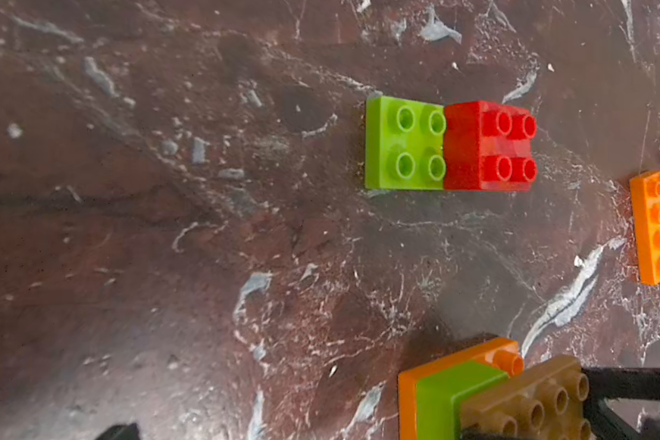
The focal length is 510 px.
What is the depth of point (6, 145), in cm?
12.2
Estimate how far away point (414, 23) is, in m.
0.209
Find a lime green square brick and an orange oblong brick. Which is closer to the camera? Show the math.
Lime green square brick: at (401, 123), depth ≈ 18.9 cm
Orange oblong brick: at (655, 211), depth ≈ 32.2 cm
Comparison: 18.9 < 32.2
Closer: lime green square brick
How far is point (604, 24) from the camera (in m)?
0.313
